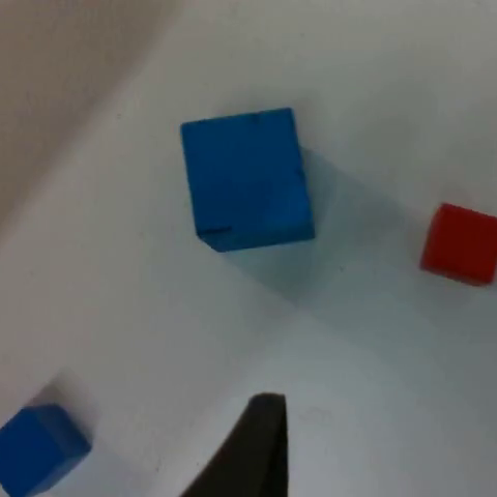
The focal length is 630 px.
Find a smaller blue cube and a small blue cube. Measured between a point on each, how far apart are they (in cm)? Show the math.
Smaller blue cube: at (39, 445), depth ~ 26.4 cm
Small blue cube: at (244, 168), depth ~ 25.9 cm
Offset across the image ~ 14.3 cm
Depth offset = 26.4 - 25.9 = 0.5 cm
Straight-line distance = sqrt(offset across the image**2 + depth offset**2) = sqrt(14.3**2 + 0.5**2) = 14.3 cm
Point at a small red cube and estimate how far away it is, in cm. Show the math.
Position in the image: (465, 238)
Edges: (454, 279), (474, 211)
Size in pixels = sqrt((474 - 454)**2 + (279 - 211)**2) = 71 px
Actual size ~ 3.1 cm
Depth = focal length * actual size / size in pixels = 630 * 3.1 / 71 = 27.5 cm
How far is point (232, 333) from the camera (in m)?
0.301
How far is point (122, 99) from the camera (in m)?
0.318
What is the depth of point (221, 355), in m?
0.299
